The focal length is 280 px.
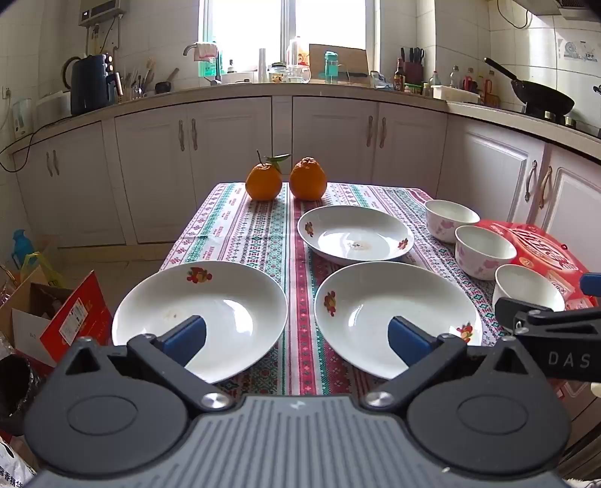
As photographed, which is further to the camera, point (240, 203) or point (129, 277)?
point (129, 277)

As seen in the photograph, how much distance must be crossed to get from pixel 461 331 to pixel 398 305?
0.085 m

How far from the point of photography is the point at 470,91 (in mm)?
1172

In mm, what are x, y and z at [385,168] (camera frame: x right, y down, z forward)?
(421, -403, 1255)

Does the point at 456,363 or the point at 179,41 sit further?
the point at 179,41

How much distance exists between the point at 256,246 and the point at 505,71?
1.116 metres

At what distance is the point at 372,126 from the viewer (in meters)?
1.144

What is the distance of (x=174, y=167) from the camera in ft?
3.828

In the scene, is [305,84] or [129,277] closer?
[305,84]

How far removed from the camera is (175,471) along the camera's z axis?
0.036 meters

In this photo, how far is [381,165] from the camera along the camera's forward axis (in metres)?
1.246

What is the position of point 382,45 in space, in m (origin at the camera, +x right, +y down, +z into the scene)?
(0.527, -1.284, 1.328)

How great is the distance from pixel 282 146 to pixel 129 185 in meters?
0.774

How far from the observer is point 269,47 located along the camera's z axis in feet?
4.532

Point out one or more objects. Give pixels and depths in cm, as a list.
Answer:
- table (262,225): 50.0 cm

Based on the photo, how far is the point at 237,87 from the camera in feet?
3.268

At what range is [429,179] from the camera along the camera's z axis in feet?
4.238

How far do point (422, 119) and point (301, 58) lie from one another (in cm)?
78.8
